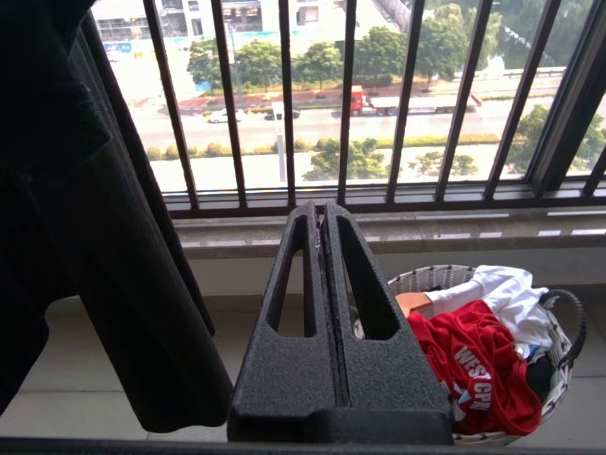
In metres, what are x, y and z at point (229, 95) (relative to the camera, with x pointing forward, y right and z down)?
(0.870, -0.160, -0.281)

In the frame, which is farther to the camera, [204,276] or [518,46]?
[204,276]

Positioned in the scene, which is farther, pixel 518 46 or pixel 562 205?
pixel 562 205

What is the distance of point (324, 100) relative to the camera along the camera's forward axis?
0.918 meters

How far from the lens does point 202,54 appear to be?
83.6cm

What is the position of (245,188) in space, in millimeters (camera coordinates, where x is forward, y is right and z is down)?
(1074, -155, -104)

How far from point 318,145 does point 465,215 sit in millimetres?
434

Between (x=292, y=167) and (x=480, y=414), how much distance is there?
2.077ft

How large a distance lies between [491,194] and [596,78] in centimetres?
31.8

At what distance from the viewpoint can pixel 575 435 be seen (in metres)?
0.953

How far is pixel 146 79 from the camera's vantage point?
2.837 ft

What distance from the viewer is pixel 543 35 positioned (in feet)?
2.739

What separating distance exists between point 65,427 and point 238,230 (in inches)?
25.25

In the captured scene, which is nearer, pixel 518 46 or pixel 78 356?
pixel 518 46

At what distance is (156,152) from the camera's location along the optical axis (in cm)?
98.9

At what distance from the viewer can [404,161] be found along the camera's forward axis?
1041mm

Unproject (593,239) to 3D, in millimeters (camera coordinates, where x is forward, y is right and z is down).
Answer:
(1050, 716, 31)

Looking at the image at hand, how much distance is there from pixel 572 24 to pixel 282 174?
68.5cm

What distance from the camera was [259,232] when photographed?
1062 millimetres

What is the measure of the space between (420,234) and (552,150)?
37.1cm

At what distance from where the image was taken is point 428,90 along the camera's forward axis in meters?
0.915
